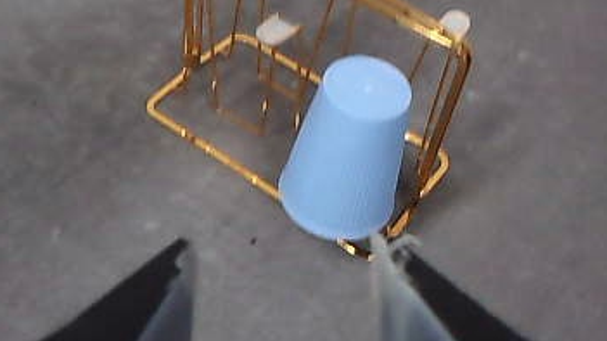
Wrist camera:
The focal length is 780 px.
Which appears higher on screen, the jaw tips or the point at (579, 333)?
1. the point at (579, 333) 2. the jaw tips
2
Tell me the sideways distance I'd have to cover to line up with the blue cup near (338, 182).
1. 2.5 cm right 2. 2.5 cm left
1
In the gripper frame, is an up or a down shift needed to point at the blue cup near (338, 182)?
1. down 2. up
1
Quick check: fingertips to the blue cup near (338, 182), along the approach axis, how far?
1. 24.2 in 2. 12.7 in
2
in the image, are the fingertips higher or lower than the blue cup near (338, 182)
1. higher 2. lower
2
